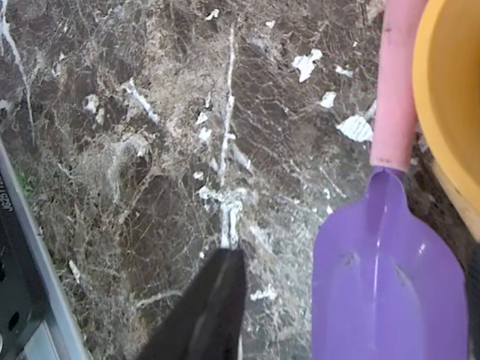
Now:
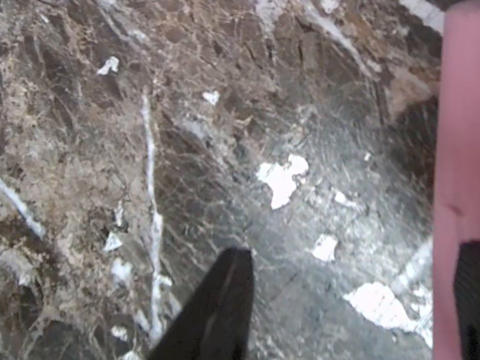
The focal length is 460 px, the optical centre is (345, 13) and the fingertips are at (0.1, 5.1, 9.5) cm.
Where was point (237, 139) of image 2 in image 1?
[283, 45]
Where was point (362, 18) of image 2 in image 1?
out of view
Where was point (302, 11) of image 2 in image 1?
out of view
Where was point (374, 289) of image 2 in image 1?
[354, 119]
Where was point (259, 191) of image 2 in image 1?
[293, 73]
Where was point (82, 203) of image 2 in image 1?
[185, 97]
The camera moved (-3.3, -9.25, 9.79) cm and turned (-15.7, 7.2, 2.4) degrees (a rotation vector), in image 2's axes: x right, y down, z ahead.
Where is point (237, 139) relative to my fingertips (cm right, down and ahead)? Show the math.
Same point in image 1: (283, 45)
Lens distortion: small
With the camera's turn undone = (283, 45) rotated by (15.7, -7.2, -2.4) degrees = (219, -79)
Disparity in y = -79 - 139 = -218 px
Pixels from centre = -79 - 13 = -92 px
Depth = (focal length · move down - pixels from centre · move ahead) / disparity = (460 · (-9.25) - (-92) · 9.79) / (-218) = (-4255 - (-900.68)) / (-218) = -3354.32 / (-218) = 15.4 cm
Right of the camera ≈ -3.6 cm
Down from the camera ≈ 3.9 cm
From the fingertips = (right, down, depth) - fingertips = (-3.6, 3.9, 15.4) - (0.1, 5.1, 9.5) = (-3.7, -1.2, 5.9) cm
Between the fingers? no
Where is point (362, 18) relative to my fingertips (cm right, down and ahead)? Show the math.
Same point in image 1: out of view, so can't triangulate
Depth by eye ≈ 14.3 cm
Right of the camera = (x - centre x) · depth / focal length = (362 - 345) · 14.3 / 460 = 0.5 cm
Down from the camera = (y - centre y) · depth / focal length = (18 - 13) · 14.3 / 460 = 0.2 cm
From the fingertips = (right, down, depth) - fingertips = (0.5, 0.2, 14.3) - (0.1, 5.1, 9.5) = (0.4, -4.9, 4.8) cm
Between the fingers? no
